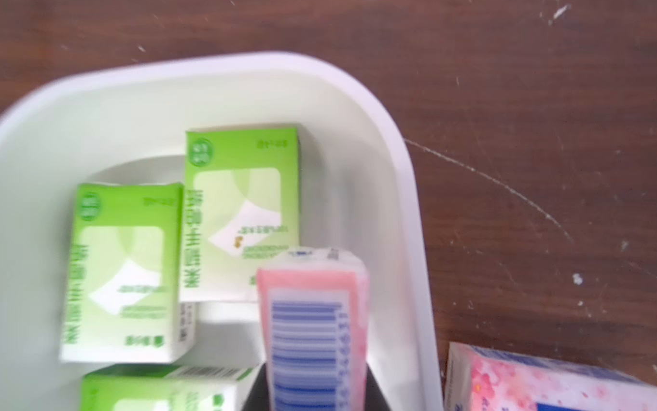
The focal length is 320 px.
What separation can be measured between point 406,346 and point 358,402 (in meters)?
0.050

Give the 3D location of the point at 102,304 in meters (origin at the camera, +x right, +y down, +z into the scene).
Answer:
(-0.101, 0.041, 0.134)

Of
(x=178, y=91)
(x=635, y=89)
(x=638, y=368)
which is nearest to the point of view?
(x=178, y=91)

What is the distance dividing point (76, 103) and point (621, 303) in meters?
0.257

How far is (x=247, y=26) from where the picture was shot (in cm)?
18.9

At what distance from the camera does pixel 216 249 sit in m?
0.141

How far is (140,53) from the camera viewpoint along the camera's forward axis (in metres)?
0.186

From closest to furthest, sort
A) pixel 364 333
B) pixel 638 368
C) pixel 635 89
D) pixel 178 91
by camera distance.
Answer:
pixel 364 333 → pixel 178 91 → pixel 638 368 → pixel 635 89

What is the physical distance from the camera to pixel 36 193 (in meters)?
0.126

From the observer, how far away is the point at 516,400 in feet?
0.450

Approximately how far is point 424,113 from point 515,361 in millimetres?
115

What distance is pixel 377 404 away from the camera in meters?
0.080

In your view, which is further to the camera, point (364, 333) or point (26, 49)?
point (26, 49)

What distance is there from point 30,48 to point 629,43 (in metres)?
0.351

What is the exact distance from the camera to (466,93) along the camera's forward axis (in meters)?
0.185

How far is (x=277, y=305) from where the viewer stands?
6.9cm

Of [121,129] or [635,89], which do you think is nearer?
[121,129]

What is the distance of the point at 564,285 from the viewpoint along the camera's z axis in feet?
0.563

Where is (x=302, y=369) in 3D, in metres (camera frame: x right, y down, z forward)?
(-0.006, 0.032, 0.069)

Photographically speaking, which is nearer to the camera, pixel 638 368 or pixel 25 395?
pixel 25 395

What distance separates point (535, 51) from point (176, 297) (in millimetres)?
221

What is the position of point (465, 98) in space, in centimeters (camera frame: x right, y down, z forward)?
(7.3, -5.4, 18.5)

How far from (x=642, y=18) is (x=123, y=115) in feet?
0.895
